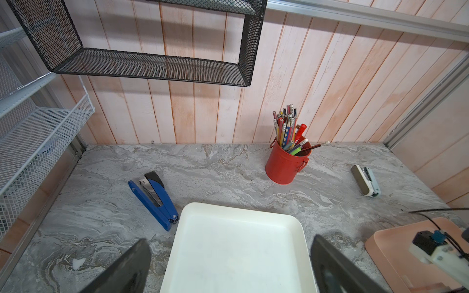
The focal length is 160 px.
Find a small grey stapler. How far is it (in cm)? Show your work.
Position in the image: (364, 175)
Endpoints: (358, 184), (374, 176)
Span in pixels = √((374 - 358)² + (184 - 176)²) = 18 px
Physical span ≈ 5.3 cm
Distance = focal length · physical span / span in pixels = 160 · 5.3 / 18 = 47.1 cm
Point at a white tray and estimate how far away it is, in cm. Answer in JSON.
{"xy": [238, 250], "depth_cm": 34.4}
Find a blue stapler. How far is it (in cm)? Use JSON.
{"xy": [154, 196], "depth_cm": 38.4}
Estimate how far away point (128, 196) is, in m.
0.399
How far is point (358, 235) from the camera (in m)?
0.403
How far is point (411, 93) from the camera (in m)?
0.572
